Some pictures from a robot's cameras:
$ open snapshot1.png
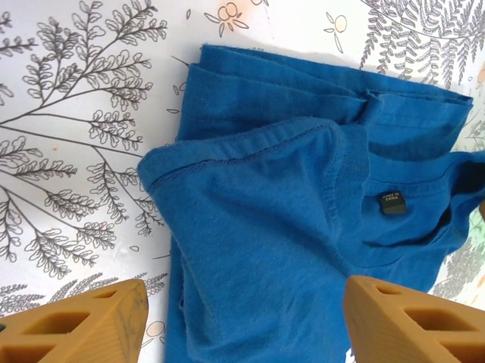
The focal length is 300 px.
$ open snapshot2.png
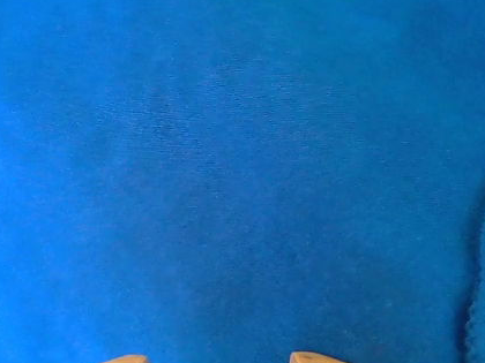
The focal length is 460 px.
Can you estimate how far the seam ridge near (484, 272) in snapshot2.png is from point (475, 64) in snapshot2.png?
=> Between point (475, 64) in snapshot2.png and the seam ridge near (484, 272) in snapshot2.png, the distance is 1.7 in.
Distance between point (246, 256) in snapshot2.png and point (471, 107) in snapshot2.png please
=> The real-world distance between point (246, 256) in snapshot2.png and point (471, 107) in snapshot2.png is approximately 2.3 in.
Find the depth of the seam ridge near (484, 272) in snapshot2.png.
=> The photo places the seam ridge near (484, 272) in snapshot2.png at a depth of 3.8 in.
